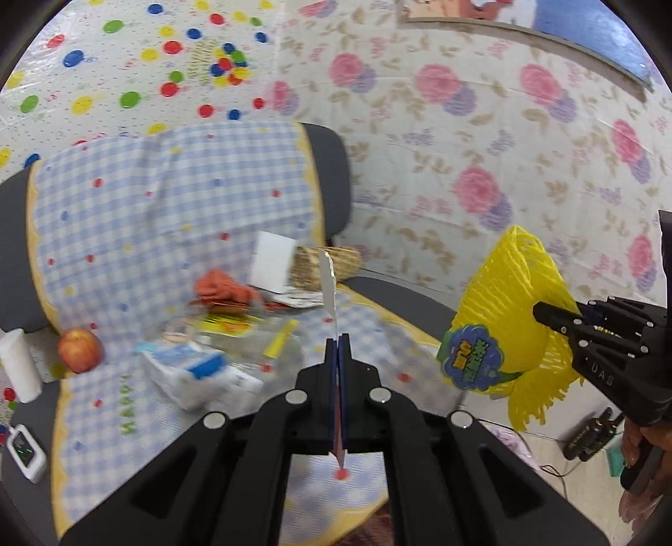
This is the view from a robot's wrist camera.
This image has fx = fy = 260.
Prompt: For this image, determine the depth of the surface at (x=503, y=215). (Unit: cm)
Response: 48.2

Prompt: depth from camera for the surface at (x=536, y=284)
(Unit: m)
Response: 0.166

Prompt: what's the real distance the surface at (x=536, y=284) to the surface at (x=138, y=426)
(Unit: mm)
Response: 424

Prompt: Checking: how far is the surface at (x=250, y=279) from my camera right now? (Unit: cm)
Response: 46.4

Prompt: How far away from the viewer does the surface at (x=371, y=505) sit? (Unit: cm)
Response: 20.1

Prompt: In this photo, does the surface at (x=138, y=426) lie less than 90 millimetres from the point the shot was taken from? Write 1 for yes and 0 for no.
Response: 0

